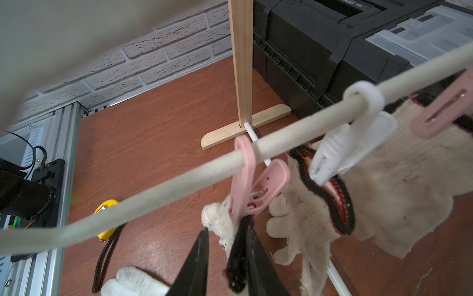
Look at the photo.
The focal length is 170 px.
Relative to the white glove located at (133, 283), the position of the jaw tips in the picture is higher.
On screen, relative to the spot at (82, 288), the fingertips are higher.
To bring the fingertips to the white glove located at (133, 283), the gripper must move 15 cm to the left, 21 cm down and 8 cm forward.
